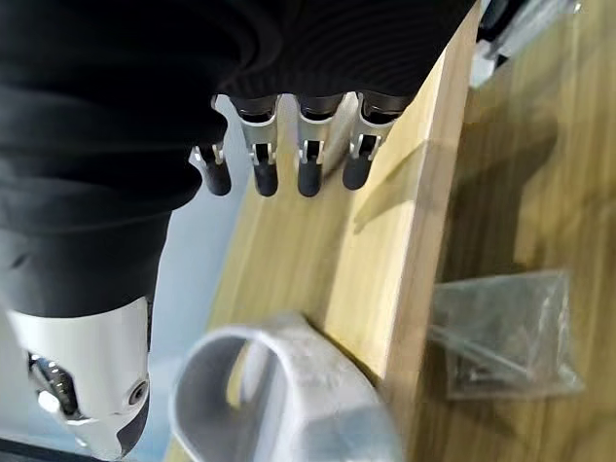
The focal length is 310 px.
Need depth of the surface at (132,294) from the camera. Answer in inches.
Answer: about 2.7in
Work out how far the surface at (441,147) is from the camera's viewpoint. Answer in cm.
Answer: about 15.4cm
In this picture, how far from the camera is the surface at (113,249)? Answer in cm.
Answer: about 6.0cm
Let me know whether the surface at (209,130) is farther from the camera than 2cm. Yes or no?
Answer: yes
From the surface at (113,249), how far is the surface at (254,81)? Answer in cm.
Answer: about 4.8cm
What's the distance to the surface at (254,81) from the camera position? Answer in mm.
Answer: about 72mm
